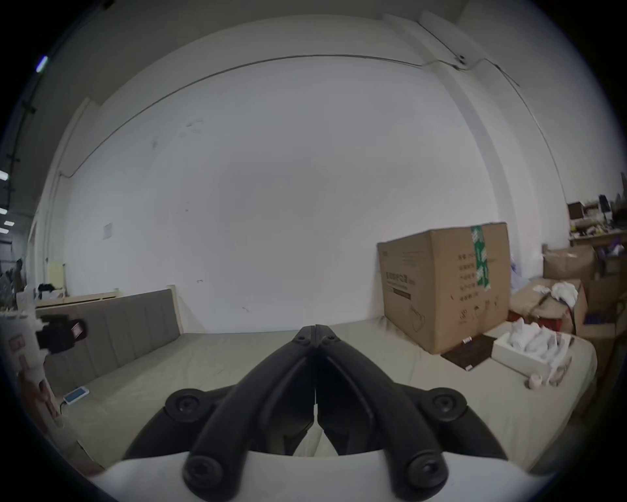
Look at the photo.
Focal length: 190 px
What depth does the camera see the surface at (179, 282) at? Estimated at 115.9 cm.
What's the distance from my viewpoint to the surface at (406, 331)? Somewhere near 81.1 cm.
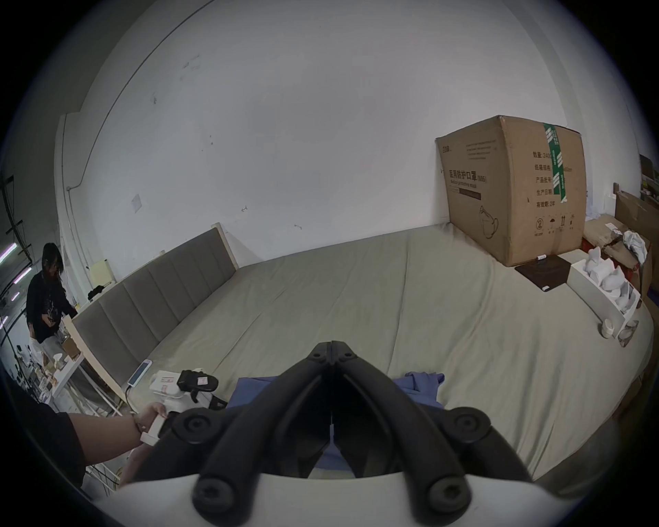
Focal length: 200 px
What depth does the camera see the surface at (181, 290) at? Estimated at 88.0 cm.
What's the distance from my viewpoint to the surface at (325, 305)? Somewhere near 63.0 cm.
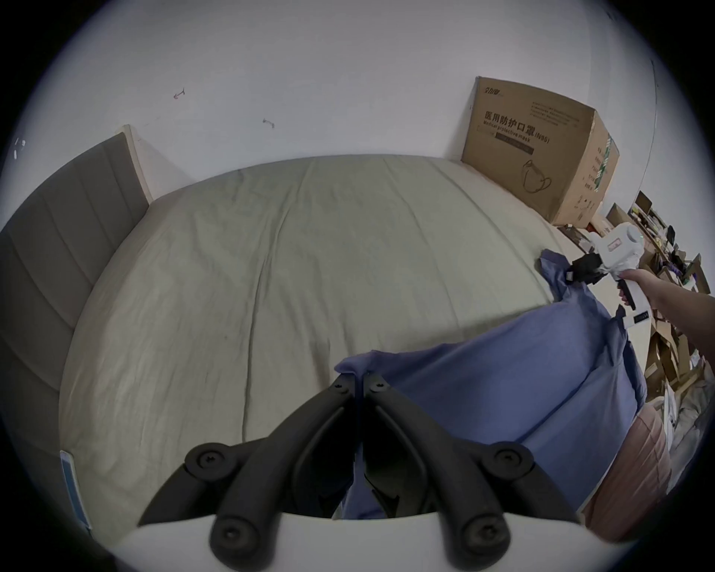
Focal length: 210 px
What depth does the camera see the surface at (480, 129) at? Estimated at 70.4 cm.
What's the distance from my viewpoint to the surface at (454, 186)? Somewhere near 58.7 cm.
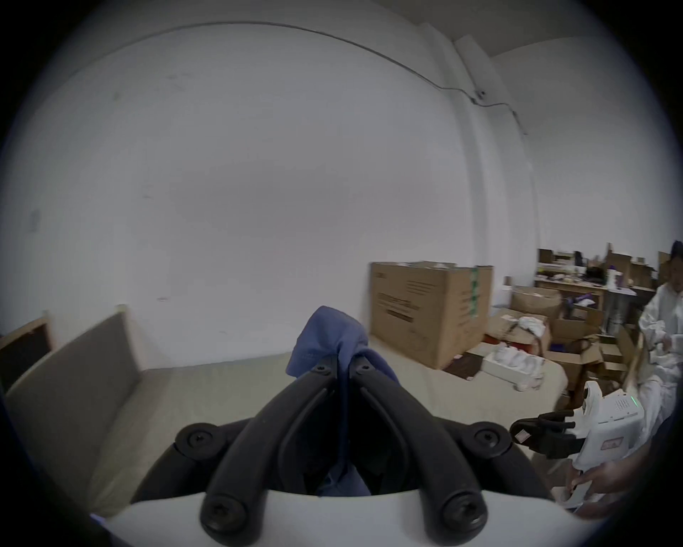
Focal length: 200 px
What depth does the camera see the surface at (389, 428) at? Estimated at 5.6 cm.
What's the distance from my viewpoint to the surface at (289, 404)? Somewhere near 6.4 cm.
